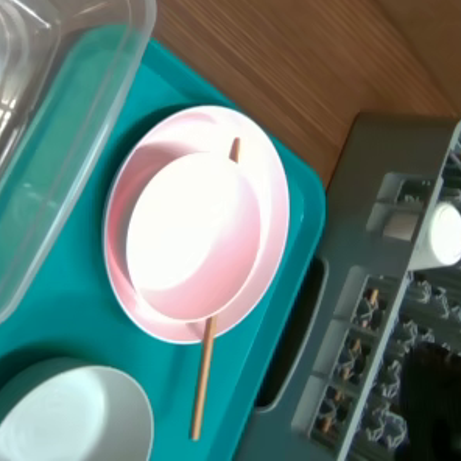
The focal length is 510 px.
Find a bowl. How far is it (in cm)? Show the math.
Location: (193, 237)
Edges: (193, 154), (193, 320)
Size in the image = 320 - 154 = 166 px
Physical size ≈ 12.6 cm
Depth = focal length × physical size / size in the image = 510 × 12.6 / 166 = 38.7 cm
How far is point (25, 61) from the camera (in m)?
0.32
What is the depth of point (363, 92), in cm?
53.8
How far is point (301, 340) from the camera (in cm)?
46.6
